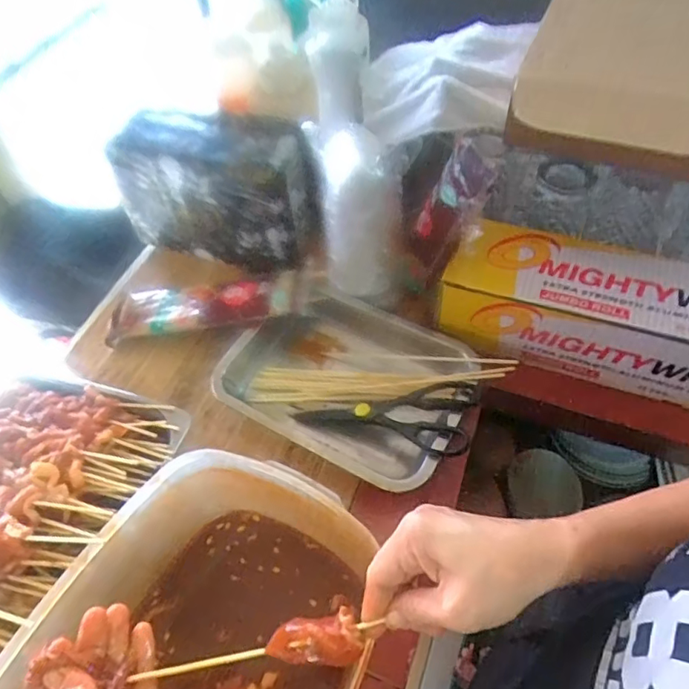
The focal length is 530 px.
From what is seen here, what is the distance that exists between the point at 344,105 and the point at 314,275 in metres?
0.188

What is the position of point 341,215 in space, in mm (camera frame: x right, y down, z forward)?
(-2, -132, 540)

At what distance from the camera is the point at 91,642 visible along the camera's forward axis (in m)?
0.331

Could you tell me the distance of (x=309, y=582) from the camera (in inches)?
18.78

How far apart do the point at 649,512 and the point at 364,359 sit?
1.209ft

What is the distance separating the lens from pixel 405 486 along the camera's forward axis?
502 millimetres

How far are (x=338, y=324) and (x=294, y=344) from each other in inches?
2.28

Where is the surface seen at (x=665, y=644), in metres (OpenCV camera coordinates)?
(0.132, 0.123, 0.218)

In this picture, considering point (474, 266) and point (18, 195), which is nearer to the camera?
point (474, 266)

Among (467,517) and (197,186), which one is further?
(197,186)

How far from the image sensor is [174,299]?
67.3 cm

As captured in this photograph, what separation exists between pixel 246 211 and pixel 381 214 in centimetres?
19.1

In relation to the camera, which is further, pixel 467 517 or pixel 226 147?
pixel 226 147

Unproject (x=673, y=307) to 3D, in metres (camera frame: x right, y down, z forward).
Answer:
(0.320, -0.036, 0.510)

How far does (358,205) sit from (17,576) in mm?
427

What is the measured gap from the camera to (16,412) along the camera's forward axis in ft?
1.743

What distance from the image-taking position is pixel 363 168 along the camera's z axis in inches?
19.67

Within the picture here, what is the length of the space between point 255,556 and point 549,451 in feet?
2.610

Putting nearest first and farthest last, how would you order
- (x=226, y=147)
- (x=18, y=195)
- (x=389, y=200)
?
1. (x=389, y=200)
2. (x=226, y=147)
3. (x=18, y=195)

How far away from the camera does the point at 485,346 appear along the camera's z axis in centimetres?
61.9

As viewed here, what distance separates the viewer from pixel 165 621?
0.467 metres

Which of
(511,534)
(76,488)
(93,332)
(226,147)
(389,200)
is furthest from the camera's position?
(93,332)

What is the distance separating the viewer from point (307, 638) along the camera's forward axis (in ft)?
1.105
